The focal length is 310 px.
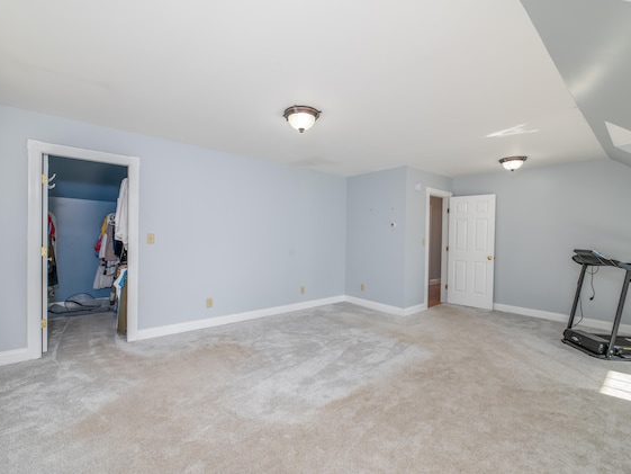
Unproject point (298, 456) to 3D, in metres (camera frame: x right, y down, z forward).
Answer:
(-0.10, 1.24, 1.75)

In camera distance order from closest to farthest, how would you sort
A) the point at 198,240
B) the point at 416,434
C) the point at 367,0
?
the point at 367,0 → the point at 416,434 → the point at 198,240

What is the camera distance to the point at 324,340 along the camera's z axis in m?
3.70

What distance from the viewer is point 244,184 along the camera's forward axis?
446 cm

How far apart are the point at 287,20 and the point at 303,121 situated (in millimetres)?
1071

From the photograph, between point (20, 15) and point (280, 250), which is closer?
point (20, 15)

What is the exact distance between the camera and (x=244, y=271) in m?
4.49

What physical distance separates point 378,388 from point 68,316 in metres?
4.46

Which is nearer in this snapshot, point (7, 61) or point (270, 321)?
point (7, 61)

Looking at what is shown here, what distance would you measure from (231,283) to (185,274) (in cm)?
68

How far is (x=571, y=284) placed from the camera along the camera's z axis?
4672 millimetres

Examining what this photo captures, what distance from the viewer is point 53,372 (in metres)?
2.67

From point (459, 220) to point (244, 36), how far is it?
16.5 ft

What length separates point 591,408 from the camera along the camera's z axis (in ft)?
7.72

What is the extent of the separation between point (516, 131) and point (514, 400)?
2550mm

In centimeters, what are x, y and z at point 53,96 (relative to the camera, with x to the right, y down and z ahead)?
(-222, -119, 256)

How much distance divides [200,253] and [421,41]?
3.36 meters

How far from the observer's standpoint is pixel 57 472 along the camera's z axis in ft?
5.15

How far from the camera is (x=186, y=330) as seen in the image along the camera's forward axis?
3880 mm

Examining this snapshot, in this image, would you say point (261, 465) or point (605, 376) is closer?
point (261, 465)

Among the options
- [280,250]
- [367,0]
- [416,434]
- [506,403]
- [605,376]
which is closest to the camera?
[367,0]

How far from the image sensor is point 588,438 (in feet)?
6.54

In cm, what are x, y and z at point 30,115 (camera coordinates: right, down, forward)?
(-273, -116, 289)
